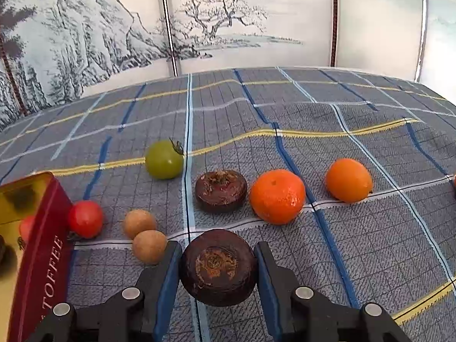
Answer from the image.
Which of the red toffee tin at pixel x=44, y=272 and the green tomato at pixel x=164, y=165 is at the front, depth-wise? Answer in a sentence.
Of the red toffee tin at pixel x=44, y=272 and the green tomato at pixel x=164, y=165, the camera is closer to the red toffee tin.
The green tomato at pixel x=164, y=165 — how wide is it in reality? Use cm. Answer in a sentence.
The width across the green tomato at pixel x=164, y=165 works out to 3.7 cm.
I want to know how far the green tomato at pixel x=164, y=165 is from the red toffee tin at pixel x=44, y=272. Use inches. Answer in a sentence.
Measured in 3D, the distance from the green tomato at pixel x=164, y=165 to the red toffee tin at pixel x=44, y=272 is 5.4 in.
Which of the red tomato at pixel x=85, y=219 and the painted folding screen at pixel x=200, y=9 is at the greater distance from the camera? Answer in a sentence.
In terms of distance to the camera, between the red tomato at pixel x=85, y=219 and the painted folding screen at pixel x=200, y=9 the larger belongs to the painted folding screen.
